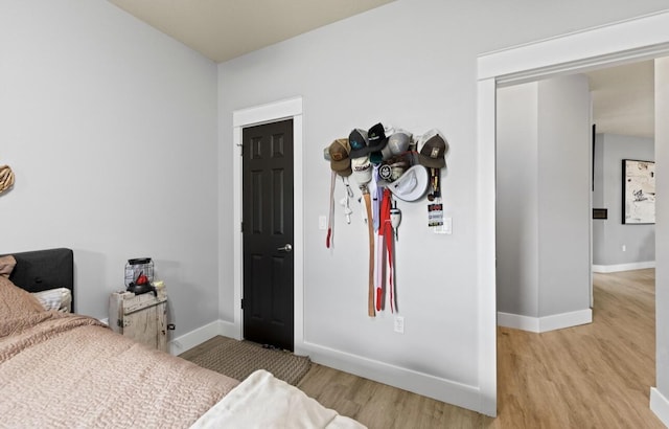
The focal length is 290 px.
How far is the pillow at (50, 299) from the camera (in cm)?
165.5
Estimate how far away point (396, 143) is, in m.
1.97
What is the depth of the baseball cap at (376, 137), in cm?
204.4
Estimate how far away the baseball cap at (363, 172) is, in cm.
213.3
